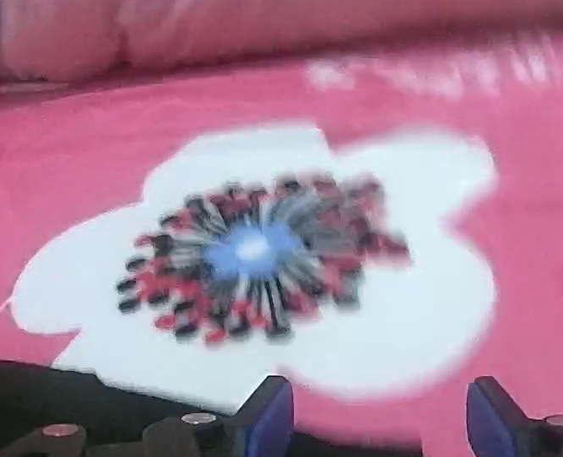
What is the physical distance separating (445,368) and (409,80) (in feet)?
0.795

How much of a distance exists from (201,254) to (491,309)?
0.143 metres

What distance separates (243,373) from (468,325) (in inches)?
3.64

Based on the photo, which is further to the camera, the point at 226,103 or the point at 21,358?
the point at 226,103

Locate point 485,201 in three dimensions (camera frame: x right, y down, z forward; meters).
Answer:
(0.102, -0.014, 0.304)

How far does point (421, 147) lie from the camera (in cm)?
35.0

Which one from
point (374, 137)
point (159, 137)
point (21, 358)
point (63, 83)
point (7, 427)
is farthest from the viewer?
point (63, 83)

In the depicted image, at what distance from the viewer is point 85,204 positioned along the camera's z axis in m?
0.374

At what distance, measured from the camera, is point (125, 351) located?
0.269m

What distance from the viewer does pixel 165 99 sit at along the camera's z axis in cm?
46.7

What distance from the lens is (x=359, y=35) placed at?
465mm

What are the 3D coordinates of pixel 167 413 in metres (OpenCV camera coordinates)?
(-0.044, 0.068, 0.226)

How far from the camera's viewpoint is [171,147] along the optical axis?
0.404 meters

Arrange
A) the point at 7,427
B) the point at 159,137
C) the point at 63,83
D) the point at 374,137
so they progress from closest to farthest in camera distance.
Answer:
the point at 7,427 → the point at 374,137 → the point at 159,137 → the point at 63,83

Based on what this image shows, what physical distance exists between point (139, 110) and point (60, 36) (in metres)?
0.117

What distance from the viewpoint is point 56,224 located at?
36.5 cm

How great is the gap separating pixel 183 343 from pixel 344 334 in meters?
0.070

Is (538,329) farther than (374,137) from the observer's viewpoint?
No

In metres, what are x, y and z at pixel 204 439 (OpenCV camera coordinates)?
(-0.013, 0.034, 0.099)

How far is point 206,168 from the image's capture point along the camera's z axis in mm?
374

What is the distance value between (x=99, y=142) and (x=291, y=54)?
16.4 cm

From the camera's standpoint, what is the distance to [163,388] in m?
0.249

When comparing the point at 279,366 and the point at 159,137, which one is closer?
the point at 279,366
